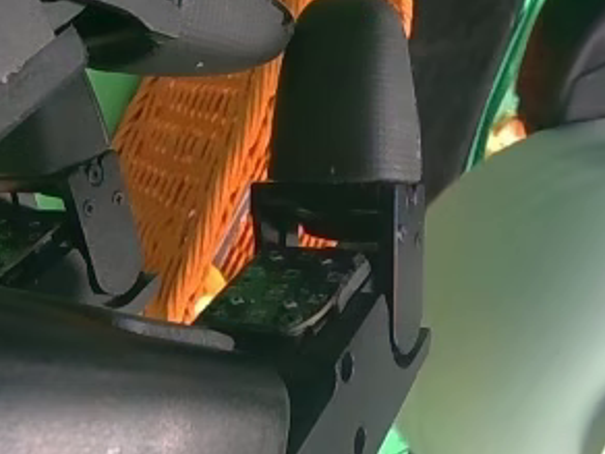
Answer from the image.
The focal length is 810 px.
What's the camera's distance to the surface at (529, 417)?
0.30 m

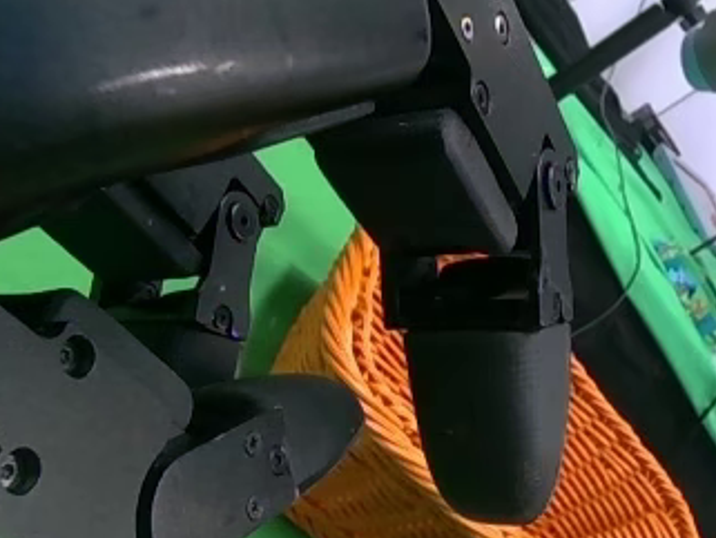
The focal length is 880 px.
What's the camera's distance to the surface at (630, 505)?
0.50 m

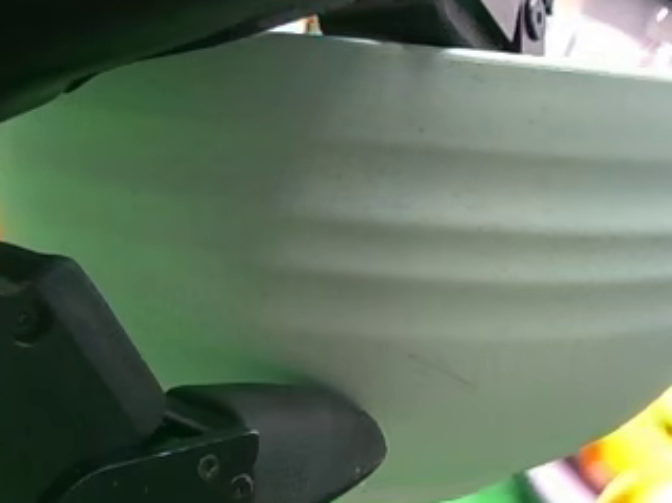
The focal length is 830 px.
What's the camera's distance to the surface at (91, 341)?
0.12 m

